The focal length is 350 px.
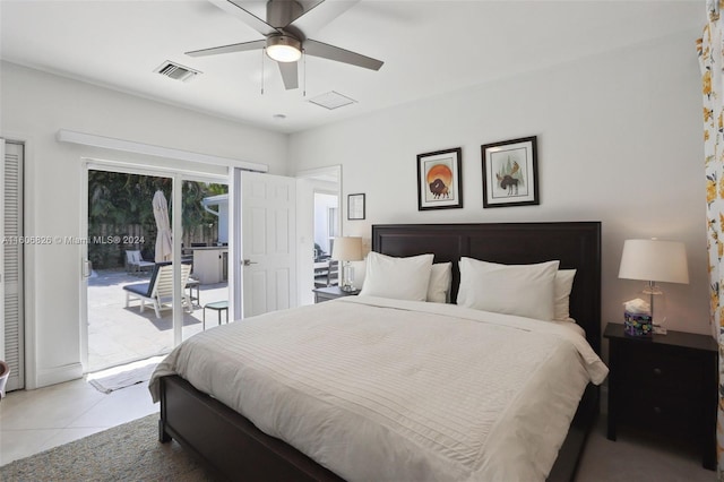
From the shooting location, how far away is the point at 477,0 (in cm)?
207

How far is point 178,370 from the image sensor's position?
2070mm

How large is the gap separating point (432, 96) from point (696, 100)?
1.99 meters

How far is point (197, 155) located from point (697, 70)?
4.33 meters

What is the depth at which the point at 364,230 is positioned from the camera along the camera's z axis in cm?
412

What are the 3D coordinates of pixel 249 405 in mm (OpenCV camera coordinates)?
(-496, 725, 1559)

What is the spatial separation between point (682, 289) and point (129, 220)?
477 centimetres

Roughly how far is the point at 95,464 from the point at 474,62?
3.70 meters

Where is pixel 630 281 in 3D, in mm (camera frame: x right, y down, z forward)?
(1955, 292, 2574)

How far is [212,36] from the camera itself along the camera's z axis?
2.45m

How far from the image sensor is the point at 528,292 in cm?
246

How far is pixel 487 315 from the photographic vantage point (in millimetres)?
2449

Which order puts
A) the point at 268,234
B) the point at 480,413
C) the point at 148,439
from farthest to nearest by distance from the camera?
the point at 268,234
the point at 148,439
the point at 480,413

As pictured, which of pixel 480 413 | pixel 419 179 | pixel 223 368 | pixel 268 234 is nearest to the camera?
pixel 480 413

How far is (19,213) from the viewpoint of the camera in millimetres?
2898

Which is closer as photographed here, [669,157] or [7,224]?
[669,157]

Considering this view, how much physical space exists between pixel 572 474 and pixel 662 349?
3.09 ft

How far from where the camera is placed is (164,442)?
7.23ft

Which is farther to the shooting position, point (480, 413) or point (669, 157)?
point (669, 157)

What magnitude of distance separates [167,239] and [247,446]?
2.98 metres

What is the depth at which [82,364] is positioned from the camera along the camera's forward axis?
3229 mm

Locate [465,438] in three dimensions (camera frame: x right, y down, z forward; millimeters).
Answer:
(313, 597, 1070)

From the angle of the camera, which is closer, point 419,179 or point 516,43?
point 516,43
